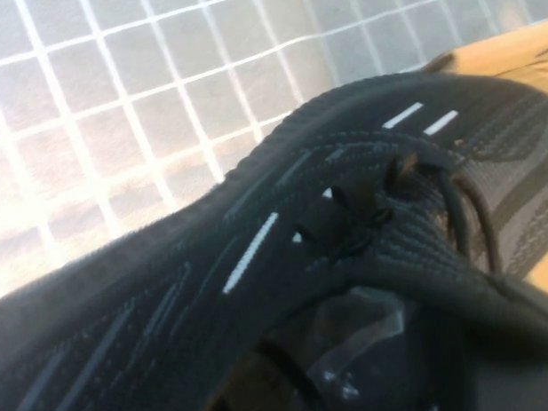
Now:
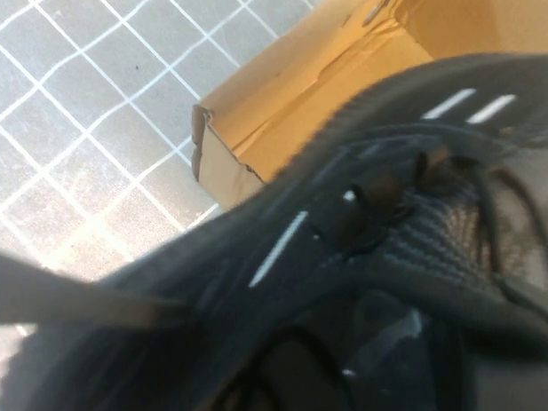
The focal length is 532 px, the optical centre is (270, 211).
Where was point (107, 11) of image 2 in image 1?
out of view
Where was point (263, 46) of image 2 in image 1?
[439, 38]
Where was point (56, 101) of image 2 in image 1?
[257, 11]
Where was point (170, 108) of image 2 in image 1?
[347, 58]
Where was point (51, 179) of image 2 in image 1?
[231, 76]
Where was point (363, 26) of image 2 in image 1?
[535, 55]
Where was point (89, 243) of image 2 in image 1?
[244, 144]
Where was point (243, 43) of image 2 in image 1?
[424, 28]
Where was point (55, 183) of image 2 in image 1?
[233, 80]
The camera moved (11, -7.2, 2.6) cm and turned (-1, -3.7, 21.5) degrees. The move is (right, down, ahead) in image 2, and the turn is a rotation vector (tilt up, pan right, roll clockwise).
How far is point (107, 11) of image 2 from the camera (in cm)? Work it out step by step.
Same point in image 1: out of view, so can't triangulate
Depth: about 39.8 cm
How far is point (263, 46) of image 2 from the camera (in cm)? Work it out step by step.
Same point in image 1: (439, 38)
Lens distortion: small
Without the rotation = (439, 38) rotated by (1, 3.7, -21.5) degrees = (398, -33)
Parallax in x = 398 - 263 = 135 px
Pixels from centre = 398 - 270 = 128 px
Depth = (focal length * move right - pixels from centre * move ahead) / parallax = (532 * 11 - 128 * 2.6) / 135 = (5852 - 332.8) / 135 = 5519.2 / 135 = 40.9 cm
